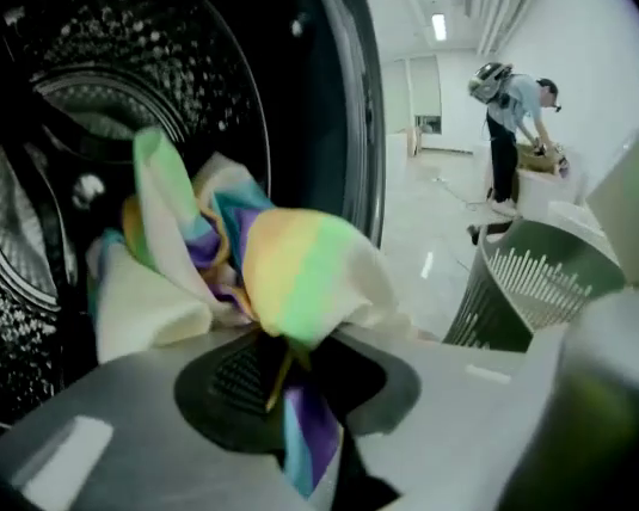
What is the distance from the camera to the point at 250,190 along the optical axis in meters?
0.125

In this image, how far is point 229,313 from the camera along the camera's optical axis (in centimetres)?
9.6

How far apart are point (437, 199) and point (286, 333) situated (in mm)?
2211

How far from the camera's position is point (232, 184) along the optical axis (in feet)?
0.394

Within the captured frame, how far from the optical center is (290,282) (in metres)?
0.095

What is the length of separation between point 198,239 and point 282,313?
0.238ft

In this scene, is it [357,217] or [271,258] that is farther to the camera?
[357,217]

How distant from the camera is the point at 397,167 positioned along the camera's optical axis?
271.2cm

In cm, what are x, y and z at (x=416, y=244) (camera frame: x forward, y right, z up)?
(124.1, 69.6, 7.0)

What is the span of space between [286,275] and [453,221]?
5.890ft

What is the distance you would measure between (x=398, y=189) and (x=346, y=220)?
90.74 inches

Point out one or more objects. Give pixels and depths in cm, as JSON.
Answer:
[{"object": "rainbow cloth", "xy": [287, 270], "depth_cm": 9.7}]

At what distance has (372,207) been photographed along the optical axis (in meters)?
0.173

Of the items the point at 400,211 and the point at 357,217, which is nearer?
the point at 357,217

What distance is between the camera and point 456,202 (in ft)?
5.486

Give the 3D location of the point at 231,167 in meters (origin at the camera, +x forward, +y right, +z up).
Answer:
(0.118, -0.067, 0.067)

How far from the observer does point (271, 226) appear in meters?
0.108

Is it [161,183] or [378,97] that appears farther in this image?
[378,97]
